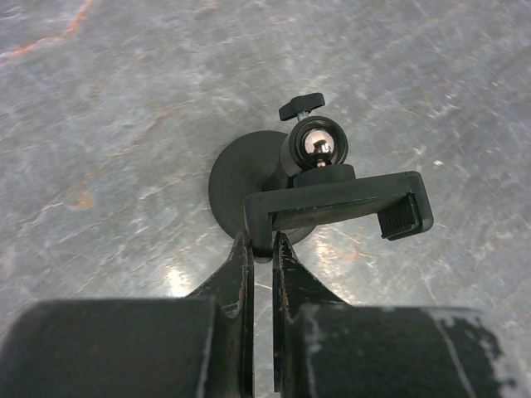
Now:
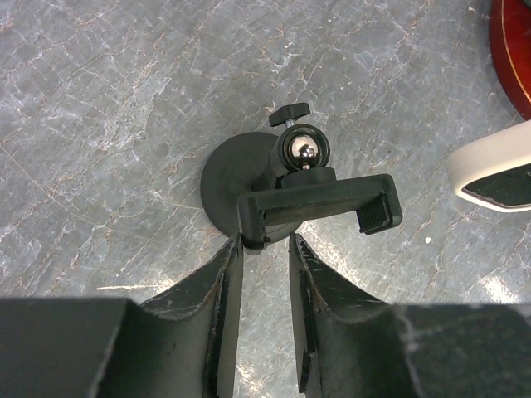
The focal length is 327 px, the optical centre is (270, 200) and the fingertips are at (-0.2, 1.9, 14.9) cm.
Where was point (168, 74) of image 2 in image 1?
[335, 90]
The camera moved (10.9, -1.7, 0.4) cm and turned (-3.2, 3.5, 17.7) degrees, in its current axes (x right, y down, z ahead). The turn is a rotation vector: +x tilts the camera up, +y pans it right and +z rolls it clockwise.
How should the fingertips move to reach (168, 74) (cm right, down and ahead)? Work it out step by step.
In image 1: (335, 90)
Lens distortion: small
Corrected for the turn = (335, 90) rotated by (3.2, -3.5, -17.7) degrees = (276, 59)
Parallax in x = 276 - 168 = 108 px
Pixels from centre = 276 - 270 = 6 px
Depth = (focal length * move right - pixels from centre * move ahead) / parallax = (327 * 10.9 - 6 * 0.4) / 108 = (3564.3 - 2.4) / 108 = 3561.9 / 108 = 33.0 cm
Right of the camera = (x - centre x) * depth / focal length = (168 - 270) * 33.0 / 327 = -10.3 cm
Down from the camera = (y - centre y) * depth / focal length = (74 - 200) * 33.0 / 327 = -12.7 cm
Offset = (right, down, depth) - fingertips = (-10.3, -12.7, 33.0) - (-0.2, 1.9, 14.9) = (-10.1, -14.6, 18.1) cm
Is that point where the fingertips would close? no
